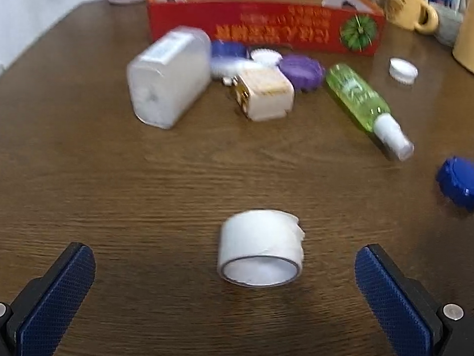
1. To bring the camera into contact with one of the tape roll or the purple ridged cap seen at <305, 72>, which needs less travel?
The tape roll.
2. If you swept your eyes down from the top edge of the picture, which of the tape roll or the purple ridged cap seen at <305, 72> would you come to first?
The purple ridged cap.
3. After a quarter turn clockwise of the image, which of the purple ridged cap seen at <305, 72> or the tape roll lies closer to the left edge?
The tape roll.
